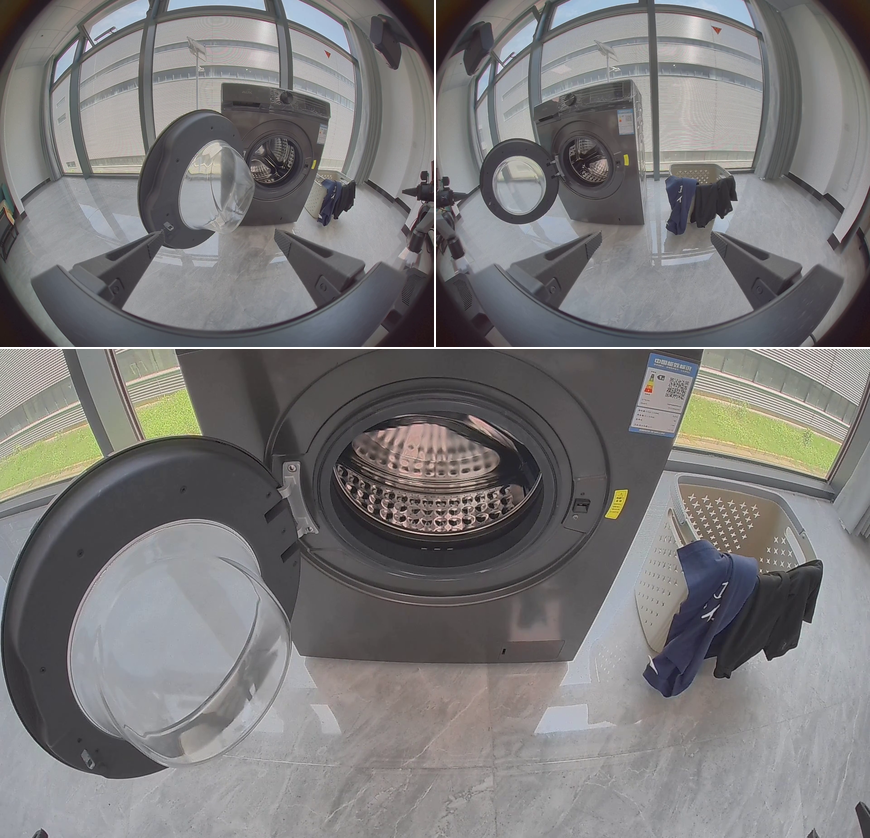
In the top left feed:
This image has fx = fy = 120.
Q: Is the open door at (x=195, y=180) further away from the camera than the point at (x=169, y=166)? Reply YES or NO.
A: YES.
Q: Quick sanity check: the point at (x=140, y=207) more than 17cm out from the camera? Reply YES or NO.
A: YES.
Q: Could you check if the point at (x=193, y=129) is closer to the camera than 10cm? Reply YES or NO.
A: NO.
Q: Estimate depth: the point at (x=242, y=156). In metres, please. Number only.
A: 0.513
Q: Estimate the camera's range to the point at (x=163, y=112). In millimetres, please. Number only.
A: 1150
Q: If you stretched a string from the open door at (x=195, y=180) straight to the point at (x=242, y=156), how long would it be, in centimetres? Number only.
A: 30.4
